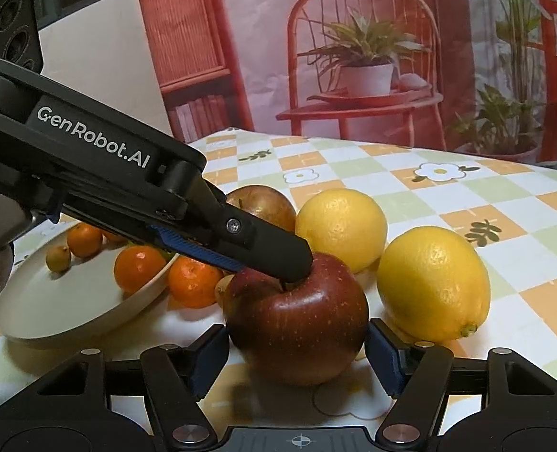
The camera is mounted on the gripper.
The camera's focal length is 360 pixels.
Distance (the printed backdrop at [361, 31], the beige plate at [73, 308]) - 0.856 metres.
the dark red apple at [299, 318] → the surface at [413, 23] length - 0.927 metres.
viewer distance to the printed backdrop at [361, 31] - 0.786 metres.
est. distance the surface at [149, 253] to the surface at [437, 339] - 0.191 metres.
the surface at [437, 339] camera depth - 0.150 metres.
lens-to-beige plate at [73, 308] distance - 0.248 metres.
